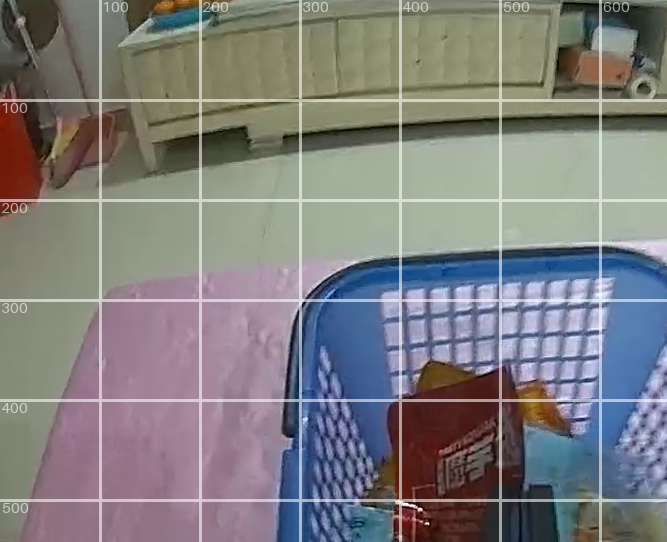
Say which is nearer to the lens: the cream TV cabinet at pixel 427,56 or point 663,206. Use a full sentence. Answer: When the cream TV cabinet at pixel 427,56 and point 663,206 are compared by distance to the camera, the closer is point 663,206.
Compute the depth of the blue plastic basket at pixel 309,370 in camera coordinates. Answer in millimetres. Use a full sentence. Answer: From the viewpoint of this photo, the blue plastic basket at pixel 309,370 is 225 mm away.
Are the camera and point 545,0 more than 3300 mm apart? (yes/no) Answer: no
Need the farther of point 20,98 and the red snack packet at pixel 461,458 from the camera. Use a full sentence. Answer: Out of point 20,98 and the red snack packet at pixel 461,458, the one further from the camera is point 20,98.
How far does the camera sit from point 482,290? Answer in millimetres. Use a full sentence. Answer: Measured from the camera, point 482,290 is 267 mm away.
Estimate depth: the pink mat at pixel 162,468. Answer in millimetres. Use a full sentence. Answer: From the look of it, the pink mat at pixel 162,468 is 349 mm from the camera.
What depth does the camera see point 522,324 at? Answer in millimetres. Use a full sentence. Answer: Looking through the camera, point 522,324 is about 275 mm away.
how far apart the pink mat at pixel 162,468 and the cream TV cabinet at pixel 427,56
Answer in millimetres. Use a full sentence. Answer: The vector from the pink mat at pixel 162,468 to the cream TV cabinet at pixel 427,56 has a length of 1331 mm.
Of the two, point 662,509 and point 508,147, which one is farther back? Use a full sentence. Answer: Between point 662,509 and point 508,147, the more distant from the lens is point 508,147.
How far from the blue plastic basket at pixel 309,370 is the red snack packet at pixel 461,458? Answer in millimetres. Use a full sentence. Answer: The estimated distance from the blue plastic basket at pixel 309,370 to the red snack packet at pixel 461,458 is 107 mm.
